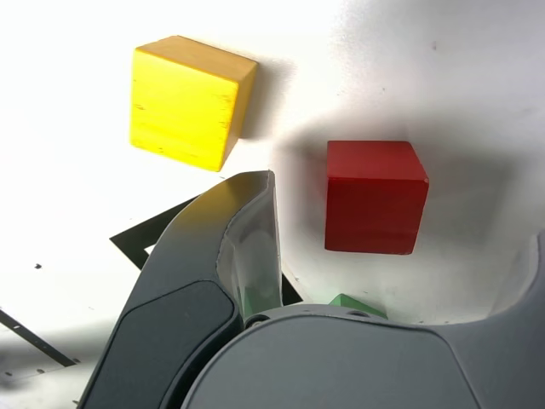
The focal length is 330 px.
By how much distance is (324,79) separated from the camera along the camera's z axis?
0.153 meters

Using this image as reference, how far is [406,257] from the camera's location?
20.5 cm

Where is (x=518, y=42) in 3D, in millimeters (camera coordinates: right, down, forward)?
(101, -66, 134)

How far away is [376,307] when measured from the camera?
9.17 inches

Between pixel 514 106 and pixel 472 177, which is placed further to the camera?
pixel 472 177

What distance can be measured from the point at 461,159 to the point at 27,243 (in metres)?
0.295

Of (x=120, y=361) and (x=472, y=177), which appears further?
(x=472, y=177)

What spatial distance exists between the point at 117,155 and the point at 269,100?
0.317ft

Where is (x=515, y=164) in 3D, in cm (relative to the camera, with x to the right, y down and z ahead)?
(12.1, -2.0, 16.2)

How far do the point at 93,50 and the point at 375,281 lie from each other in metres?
0.209

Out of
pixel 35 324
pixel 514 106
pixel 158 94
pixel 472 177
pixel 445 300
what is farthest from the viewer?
pixel 35 324

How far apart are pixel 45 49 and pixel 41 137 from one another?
0.174 ft

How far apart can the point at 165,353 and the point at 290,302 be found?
0.617ft

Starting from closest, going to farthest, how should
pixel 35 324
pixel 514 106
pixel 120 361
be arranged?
pixel 120 361 → pixel 514 106 → pixel 35 324

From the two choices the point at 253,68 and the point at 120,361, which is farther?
the point at 253,68

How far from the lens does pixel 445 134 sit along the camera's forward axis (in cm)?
15.9

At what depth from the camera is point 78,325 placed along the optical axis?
0.301 m

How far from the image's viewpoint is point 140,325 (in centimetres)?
6.9

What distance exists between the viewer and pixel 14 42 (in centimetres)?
16.4

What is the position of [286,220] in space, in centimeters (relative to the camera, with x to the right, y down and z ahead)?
(1.0, 0.9, 20.2)

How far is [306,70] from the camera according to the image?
0.497 feet

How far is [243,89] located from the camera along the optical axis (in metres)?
0.134

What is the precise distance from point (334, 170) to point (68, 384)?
41.1 centimetres
